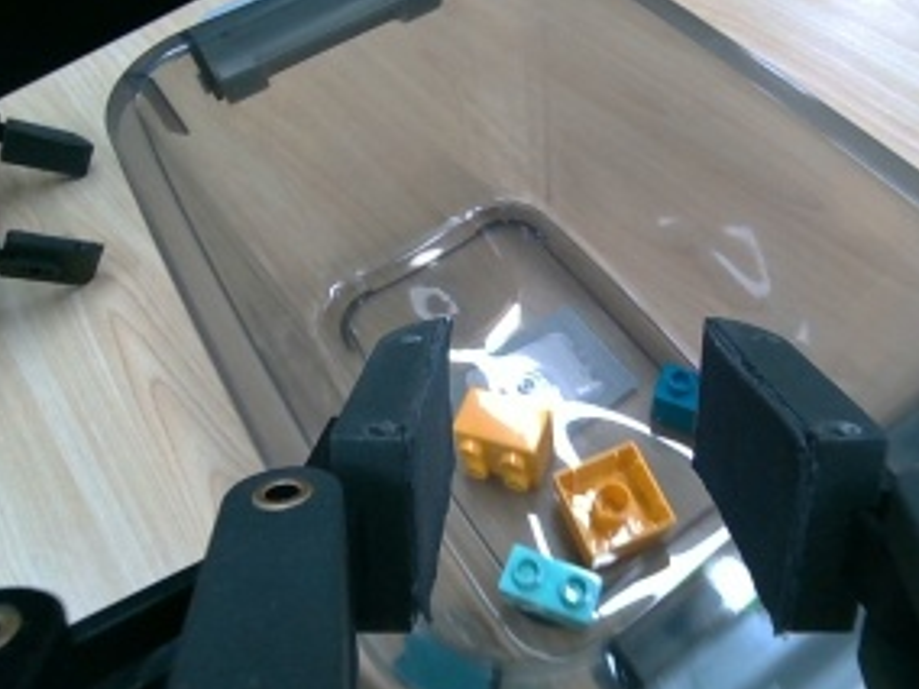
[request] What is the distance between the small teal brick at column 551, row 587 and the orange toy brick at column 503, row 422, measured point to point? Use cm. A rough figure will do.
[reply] 6 cm
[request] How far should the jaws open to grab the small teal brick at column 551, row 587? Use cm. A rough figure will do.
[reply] 2 cm
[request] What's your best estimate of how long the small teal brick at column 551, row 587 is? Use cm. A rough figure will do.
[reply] 3 cm
